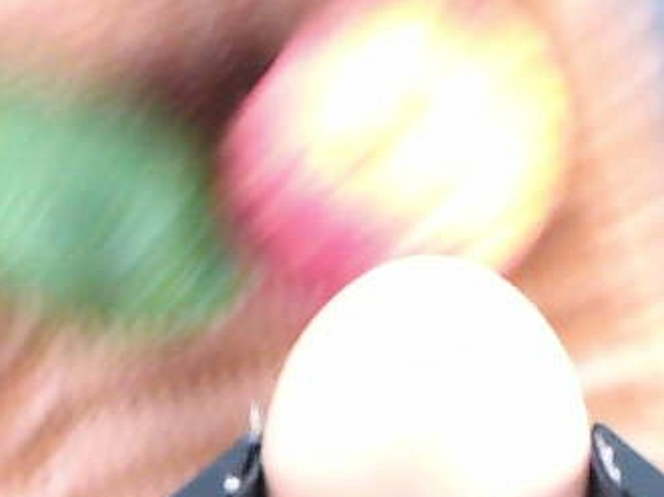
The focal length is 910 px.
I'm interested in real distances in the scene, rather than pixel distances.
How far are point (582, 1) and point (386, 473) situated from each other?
0.510 feet

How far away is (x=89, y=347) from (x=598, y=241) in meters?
0.141

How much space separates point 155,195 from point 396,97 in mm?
62

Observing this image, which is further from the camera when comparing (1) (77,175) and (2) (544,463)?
(1) (77,175)

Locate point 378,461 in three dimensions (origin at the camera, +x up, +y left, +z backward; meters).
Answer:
(-0.024, -0.005, -0.104)

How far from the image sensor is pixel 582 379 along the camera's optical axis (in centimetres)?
22.5

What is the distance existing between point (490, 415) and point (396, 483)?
1.3cm

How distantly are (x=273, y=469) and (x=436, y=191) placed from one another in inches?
3.80

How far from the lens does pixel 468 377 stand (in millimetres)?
105

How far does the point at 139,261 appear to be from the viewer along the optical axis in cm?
21.9

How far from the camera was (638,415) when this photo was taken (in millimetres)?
210

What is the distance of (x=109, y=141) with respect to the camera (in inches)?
8.83

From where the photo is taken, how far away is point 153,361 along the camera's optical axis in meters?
0.259

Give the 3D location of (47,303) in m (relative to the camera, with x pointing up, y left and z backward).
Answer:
(-0.012, 0.064, -0.217)

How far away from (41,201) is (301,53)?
0.219 ft

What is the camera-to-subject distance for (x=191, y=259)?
228 millimetres

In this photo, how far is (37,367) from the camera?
0.259m

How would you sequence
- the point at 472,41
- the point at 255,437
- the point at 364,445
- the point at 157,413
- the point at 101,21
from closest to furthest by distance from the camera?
the point at 364,445, the point at 255,437, the point at 472,41, the point at 101,21, the point at 157,413

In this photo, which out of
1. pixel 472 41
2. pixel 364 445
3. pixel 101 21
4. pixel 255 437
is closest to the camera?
pixel 364 445

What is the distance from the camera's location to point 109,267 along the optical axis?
0.217 metres

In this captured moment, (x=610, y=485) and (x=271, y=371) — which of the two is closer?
(x=610, y=485)

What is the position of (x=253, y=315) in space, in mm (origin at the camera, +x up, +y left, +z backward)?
(-19, 22, -261)

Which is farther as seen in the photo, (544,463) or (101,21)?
(101,21)
